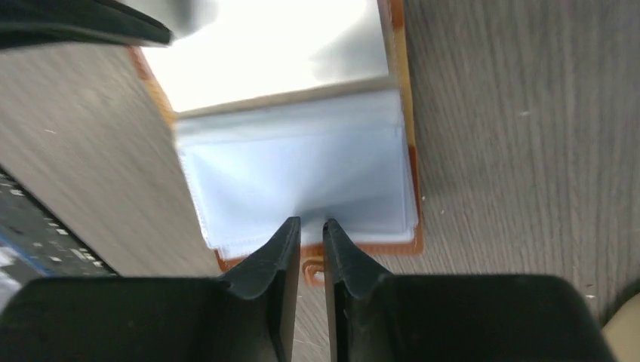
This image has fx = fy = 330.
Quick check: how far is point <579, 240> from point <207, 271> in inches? Looks like 8.1 inches.
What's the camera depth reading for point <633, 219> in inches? About 5.2 inches.
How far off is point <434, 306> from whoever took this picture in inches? That's 1.3 inches.
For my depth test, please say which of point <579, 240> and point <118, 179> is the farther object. Point <118, 179>, it's more distant.
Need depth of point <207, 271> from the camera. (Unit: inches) About 8.6 inches.
